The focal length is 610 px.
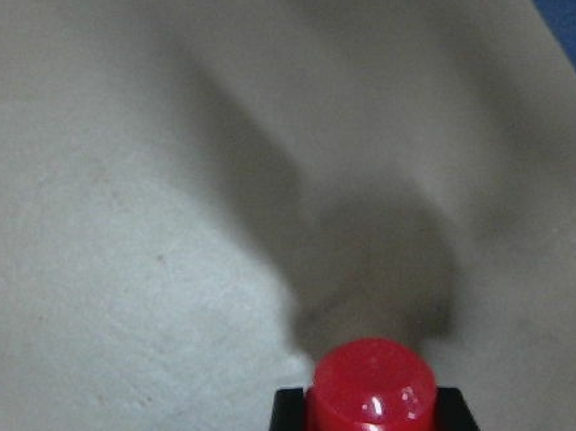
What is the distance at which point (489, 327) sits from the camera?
6.43 inches

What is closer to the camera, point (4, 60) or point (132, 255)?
point (4, 60)

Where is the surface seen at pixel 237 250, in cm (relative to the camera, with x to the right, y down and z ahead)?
(-1.2, 0.9, 15.1)

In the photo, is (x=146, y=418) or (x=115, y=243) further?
(x=146, y=418)

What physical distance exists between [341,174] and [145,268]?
54mm

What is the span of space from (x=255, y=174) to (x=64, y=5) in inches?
2.07

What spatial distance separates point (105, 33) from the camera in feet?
0.41

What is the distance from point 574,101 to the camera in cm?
13.4

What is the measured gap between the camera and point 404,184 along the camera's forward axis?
0.14m

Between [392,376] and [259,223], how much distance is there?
0.05 metres

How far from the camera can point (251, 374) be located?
0.17 metres

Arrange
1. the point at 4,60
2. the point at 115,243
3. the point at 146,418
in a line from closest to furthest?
the point at 4,60 < the point at 115,243 < the point at 146,418

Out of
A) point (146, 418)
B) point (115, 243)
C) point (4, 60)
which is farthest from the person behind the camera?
point (146, 418)

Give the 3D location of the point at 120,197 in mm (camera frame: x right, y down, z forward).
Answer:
(-39, -4, 144)

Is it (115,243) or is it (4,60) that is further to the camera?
(115,243)

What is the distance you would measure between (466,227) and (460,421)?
0.05m

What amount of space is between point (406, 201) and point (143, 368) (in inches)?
3.33

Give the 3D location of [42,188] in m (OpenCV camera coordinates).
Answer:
(-0.056, -0.006, 0.143)

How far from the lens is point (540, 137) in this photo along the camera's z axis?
5.44 inches

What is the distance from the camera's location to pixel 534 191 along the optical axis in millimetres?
144

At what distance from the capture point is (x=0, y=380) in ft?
0.55

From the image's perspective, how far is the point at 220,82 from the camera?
5.18 inches

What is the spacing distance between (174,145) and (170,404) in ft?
0.26
